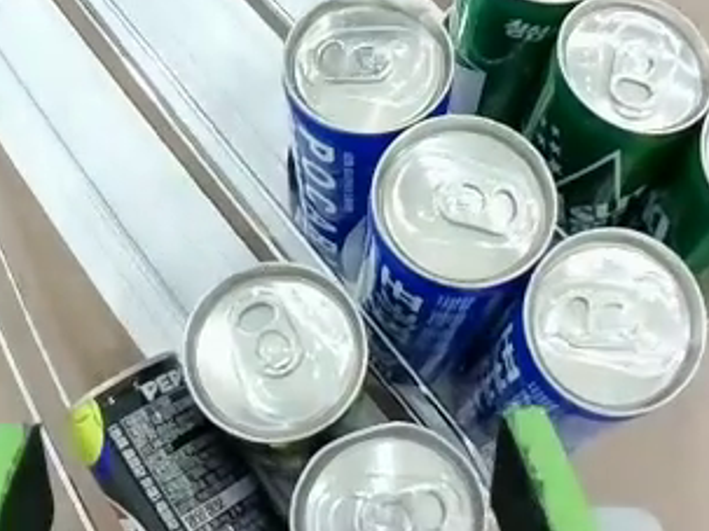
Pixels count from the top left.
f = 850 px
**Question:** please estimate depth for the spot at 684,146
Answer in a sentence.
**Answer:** The camera sees the spot at 684,146 at a depth of 24.6 cm.

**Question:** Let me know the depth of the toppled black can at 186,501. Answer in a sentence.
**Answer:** Relative to the camera, the toppled black can at 186,501 sits at a depth of 27.8 cm.

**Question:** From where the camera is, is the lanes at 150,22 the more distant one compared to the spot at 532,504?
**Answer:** Yes.

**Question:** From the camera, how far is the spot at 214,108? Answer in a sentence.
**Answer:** The spot at 214,108 lies at roughly 39.1 cm from the camera.

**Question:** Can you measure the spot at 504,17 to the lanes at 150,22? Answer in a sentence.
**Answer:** In the real scene, the spot at 504,17 and the lanes at 150,22 are separated by 21.3 cm, point to point.

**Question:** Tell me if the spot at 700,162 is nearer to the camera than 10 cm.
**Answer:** No.

